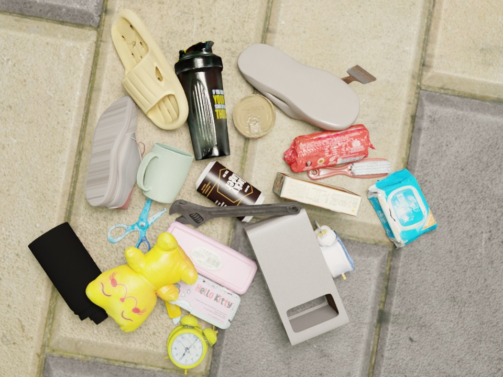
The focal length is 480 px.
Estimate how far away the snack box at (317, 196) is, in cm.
91.9
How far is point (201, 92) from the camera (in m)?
0.897
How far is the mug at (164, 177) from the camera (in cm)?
93.2
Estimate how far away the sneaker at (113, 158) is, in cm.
95.0
